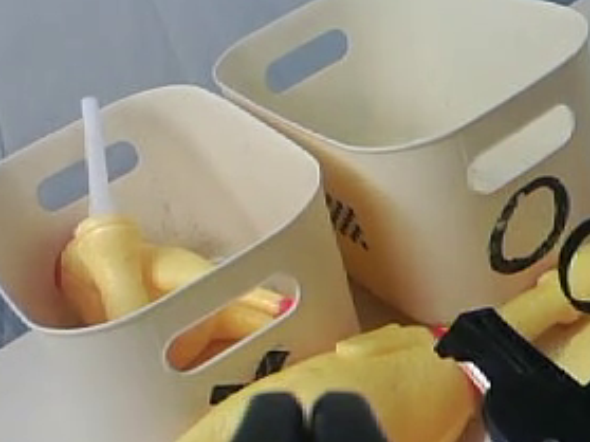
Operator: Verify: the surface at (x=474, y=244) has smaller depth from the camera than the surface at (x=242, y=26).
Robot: Yes.
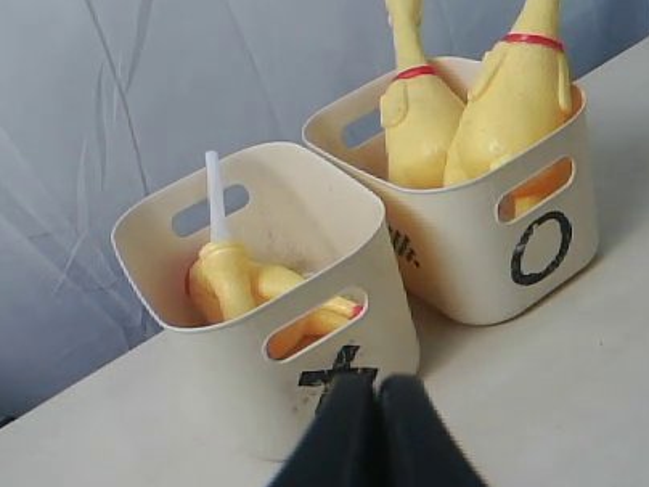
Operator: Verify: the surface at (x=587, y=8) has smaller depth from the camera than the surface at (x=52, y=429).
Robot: No.
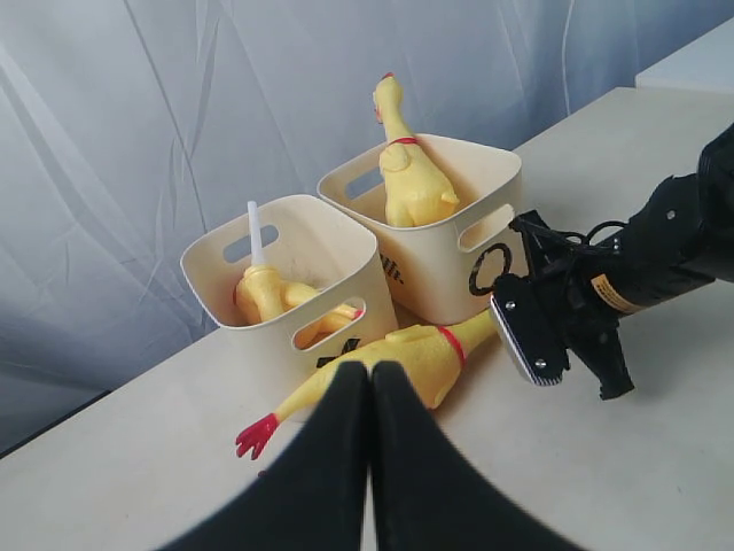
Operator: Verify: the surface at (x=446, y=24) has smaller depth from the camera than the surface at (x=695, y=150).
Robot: No.
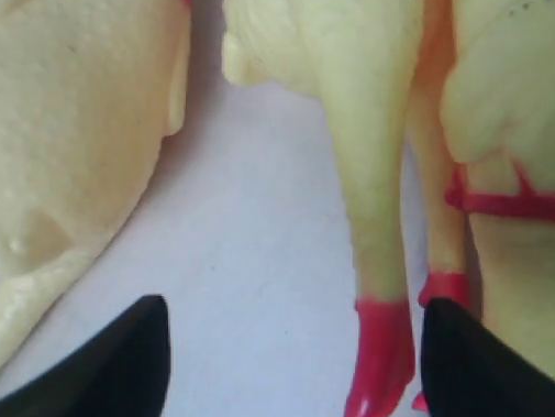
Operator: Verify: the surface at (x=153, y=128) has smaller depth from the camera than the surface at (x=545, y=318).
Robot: No.
